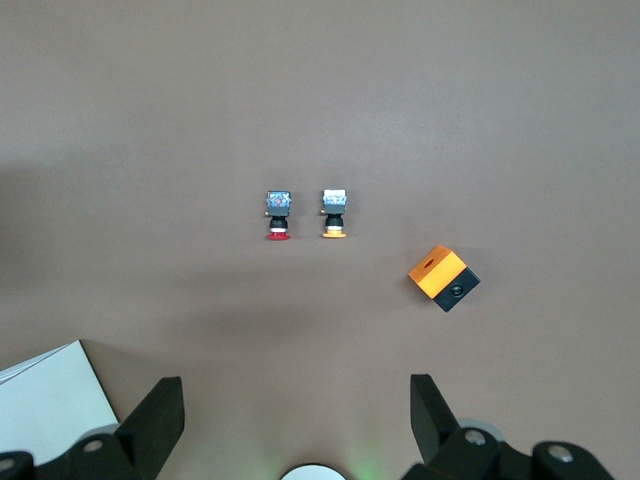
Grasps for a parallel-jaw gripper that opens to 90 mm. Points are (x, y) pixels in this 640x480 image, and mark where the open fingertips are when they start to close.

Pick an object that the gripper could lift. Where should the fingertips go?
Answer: [[319, 213], [350, 212]]

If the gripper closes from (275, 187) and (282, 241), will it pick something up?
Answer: Yes

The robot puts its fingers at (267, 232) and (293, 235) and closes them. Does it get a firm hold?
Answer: Yes

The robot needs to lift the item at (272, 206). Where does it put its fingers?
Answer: [[263, 213], [296, 214]]

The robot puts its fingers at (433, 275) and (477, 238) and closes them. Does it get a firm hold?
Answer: No

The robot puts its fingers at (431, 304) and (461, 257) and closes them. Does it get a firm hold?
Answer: Yes

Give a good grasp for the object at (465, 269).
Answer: [[422, 295], [467, 262]]

